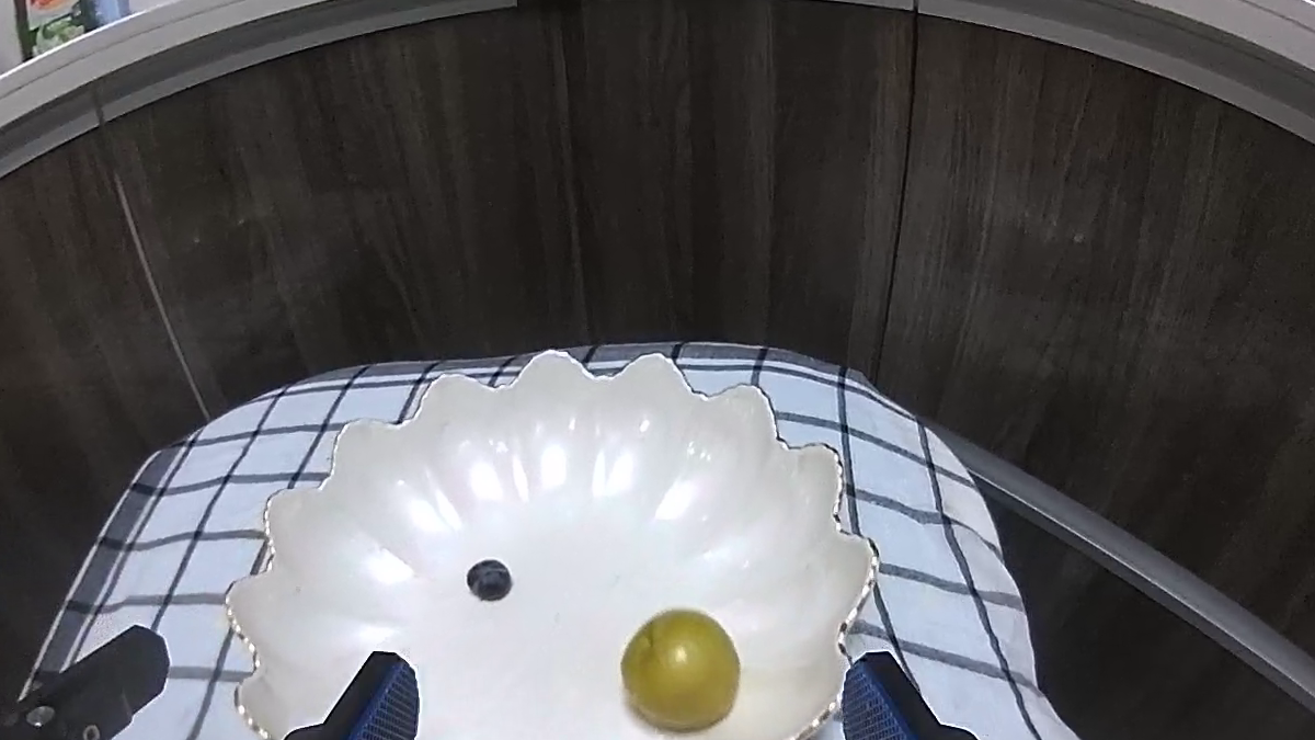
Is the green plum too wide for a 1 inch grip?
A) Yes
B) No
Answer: A
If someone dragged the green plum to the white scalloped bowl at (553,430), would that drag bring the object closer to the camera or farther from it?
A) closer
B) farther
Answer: B
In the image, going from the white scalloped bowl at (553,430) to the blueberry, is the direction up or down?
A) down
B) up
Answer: A
